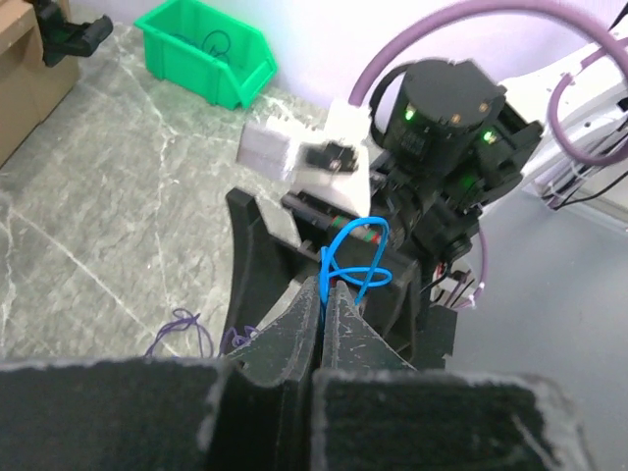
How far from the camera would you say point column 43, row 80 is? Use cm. 52.7cm
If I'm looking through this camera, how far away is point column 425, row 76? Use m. 0.253m
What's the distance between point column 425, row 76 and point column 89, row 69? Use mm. 574mm
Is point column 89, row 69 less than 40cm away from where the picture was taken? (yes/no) no
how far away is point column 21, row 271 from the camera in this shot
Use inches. 18.2in
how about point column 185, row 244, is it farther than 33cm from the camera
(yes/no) yes
